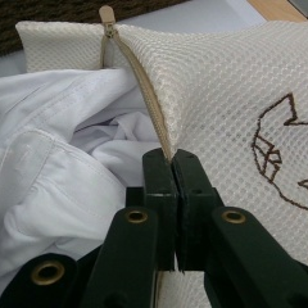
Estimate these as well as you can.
What's the z-distance of the surface at (54, 119) from the camera? Tell me briefly.

From the lens, the surface at (54, 119) is about 0.14m away.

So how far away from us is the surface at (19, 121) in this picture? Answer in a sentence.

The distance between the lens and the surface at (19, 121) is 0.13m.

Say which is nearer to the lens: the surface at (184, 172) or the surface at (258, 164). Answer in a sentence.

In this photo, of the surface at (184, 172) and the surface at (258, 164), the one closer to the camera is the surface at (184, 172).

Estimate the true distance between the surface at (71, 155) and the surface at (19, 121). Tell me briefly.

Straight-line distance, the surface at (71, 155) to the surface at (19, 121): 0.03m.

What is the distance between the camera and the surface at (71, 155)? Answer in a sentence.

The range from the camera to the surface at (71, 155) is 0.13m.

what depth is the surface at (272, 241) at
Tell me briefly.

The surface at (272, 241) lies at roughly 0.06m from the camera.

Looking at this photo, what's the depth of the surface at (112, 73)? Answer in a sentence.

Seen from the camera, the surface at (112, 73) lies at a depth of 0.16m.

